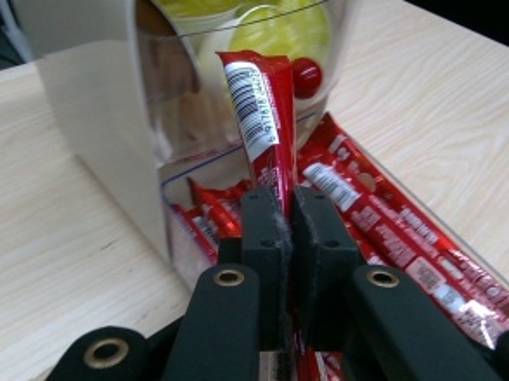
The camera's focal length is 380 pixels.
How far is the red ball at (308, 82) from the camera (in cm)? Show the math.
Physical span ≈ 1.6 cm
Edge pixels: (307, 57), (309, 97)
Span in the image = sqrt((309 - 307)^2 + (97 - 57)^2) = 40 px
Depth = focal length * physical span / span in the image = 380 * 1.6 / 40 = 15.2 cm
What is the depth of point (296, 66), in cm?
15.5
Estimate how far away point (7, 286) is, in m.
0.230
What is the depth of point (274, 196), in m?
0.100
